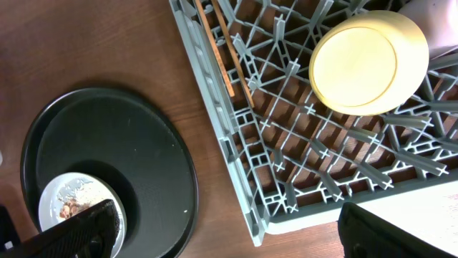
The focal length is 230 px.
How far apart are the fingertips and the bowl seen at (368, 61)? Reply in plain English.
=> 8.7 inches from the fingertips.
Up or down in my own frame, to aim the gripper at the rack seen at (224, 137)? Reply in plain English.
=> Move the gripper down.
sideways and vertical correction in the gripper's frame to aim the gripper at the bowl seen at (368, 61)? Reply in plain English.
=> Move 5.6 inches to the right and 1.4 inches up.
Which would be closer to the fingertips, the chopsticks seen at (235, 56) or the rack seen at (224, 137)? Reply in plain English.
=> My pick is the rack.
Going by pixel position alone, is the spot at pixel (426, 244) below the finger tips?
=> Yes.
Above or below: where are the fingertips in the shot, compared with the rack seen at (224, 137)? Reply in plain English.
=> The fingertips appear below the rack seen at (224, 137) in the shot.
